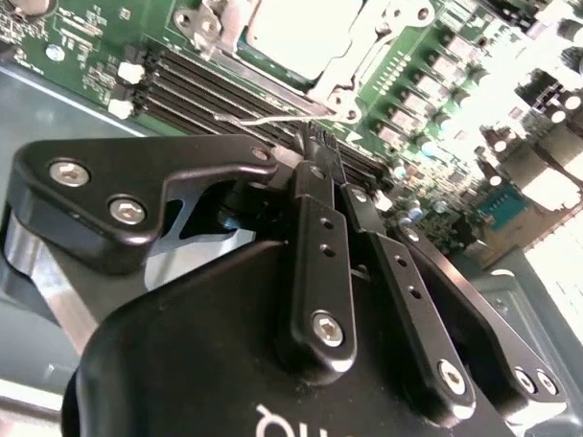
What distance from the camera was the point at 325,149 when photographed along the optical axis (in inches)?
6.12

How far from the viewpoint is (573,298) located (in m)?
0.180

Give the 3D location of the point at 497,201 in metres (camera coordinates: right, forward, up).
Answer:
(0.125, 0.233, 0.010)

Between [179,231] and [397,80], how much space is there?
14.3cm

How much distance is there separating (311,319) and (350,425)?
0.018 meters

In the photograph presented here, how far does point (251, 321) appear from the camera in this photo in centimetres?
7.2

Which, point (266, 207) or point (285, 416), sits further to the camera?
point (266, 207)

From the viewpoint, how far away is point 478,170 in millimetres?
225

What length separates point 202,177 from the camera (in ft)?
0.322

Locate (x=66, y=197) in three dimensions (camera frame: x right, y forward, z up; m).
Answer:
(-0.042, 0.069, 0.004)

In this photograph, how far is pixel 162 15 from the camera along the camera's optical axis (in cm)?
17.7

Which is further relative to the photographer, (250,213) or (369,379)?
(250,213)

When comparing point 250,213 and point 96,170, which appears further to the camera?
point 250,213

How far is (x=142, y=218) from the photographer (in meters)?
0.075

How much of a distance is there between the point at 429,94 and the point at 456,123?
25 millimetres

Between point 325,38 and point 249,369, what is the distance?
157 mm

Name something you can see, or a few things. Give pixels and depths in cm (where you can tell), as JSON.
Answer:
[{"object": "thin wire lever", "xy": [267, 120]}, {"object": "cpu", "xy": [302, 22], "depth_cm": 17.1}, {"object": "socket", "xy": [363, 60], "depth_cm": 18.3}]

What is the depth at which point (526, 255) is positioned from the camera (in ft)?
0.697
